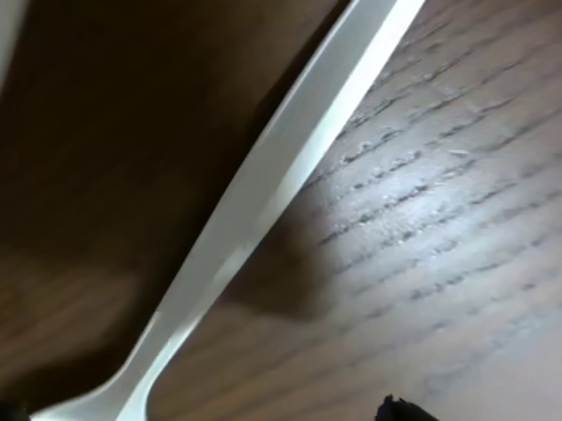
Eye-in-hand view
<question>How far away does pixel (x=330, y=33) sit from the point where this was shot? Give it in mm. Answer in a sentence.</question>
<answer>Seen from the camera, pixel (x=330, y=33) lies at a depth of 85 mm.</answer>
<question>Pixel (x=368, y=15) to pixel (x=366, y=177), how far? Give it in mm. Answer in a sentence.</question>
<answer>As the crow flies, pixel (x=368, y=15) to pixel (x=366, y=177) is 27 mm.</answer>
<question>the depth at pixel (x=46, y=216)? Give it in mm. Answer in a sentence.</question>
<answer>Pixel (x=46, y=216) sits 90 mm from the camera.</answer>
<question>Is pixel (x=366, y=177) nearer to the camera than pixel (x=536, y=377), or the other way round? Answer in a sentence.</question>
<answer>Of pixel (x=536, y=377) and pixel (x=366, y=177), the lower depth value goes to pixel (x=366, y=177).</answer>
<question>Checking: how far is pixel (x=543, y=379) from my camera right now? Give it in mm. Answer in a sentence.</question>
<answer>The photo places pixel (x=543, y=379) at a depth of 131 mm.</answer>
